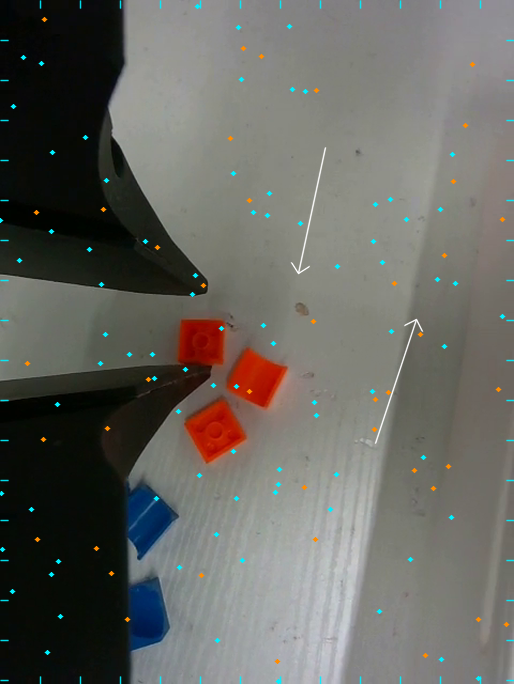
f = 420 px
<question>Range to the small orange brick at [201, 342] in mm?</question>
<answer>153</answer>
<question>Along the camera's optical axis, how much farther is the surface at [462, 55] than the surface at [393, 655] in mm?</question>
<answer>50</answer>
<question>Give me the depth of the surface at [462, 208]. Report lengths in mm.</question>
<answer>161</answer>
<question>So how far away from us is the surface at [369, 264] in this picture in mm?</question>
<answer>158</answer>
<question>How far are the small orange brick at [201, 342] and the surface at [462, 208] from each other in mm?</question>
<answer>112</answer>
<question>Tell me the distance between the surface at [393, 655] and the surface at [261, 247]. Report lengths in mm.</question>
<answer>143</answer>
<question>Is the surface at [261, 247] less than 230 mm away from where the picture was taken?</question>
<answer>yes</answer>
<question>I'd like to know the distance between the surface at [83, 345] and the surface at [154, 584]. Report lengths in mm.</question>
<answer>86</answer>
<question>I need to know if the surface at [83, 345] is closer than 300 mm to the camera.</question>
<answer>yes</answer>
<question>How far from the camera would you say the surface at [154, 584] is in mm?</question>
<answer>136</answer>
